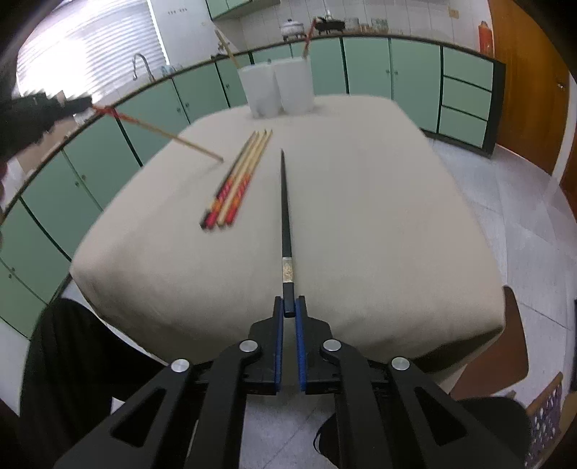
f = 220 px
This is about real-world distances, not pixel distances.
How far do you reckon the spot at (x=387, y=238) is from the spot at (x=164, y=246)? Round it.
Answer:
Around 0.21m.
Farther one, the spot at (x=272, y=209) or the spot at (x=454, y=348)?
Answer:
The spot at (x=272, y=209).
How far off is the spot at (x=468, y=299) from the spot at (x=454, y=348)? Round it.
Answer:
Around 0.04m.
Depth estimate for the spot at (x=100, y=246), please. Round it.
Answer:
Around 0.24m.
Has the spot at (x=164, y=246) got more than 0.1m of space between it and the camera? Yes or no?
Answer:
Yes.
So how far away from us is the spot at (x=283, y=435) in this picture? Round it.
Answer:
Around 0.46m.
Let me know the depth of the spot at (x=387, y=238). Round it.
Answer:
Around 0.16m.
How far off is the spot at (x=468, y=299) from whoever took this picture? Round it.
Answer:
Around 0.11m.
